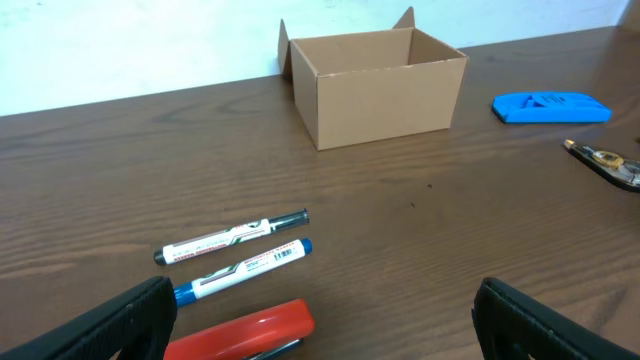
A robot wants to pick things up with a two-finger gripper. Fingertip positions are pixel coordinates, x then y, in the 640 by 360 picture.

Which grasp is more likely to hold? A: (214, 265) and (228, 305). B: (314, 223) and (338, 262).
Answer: A

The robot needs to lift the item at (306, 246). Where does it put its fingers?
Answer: [[245, 257], [257, 289]]

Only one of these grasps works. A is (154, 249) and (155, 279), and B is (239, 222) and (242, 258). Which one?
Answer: B

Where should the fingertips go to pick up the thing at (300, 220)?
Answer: [[234, 224], [237, 257]]

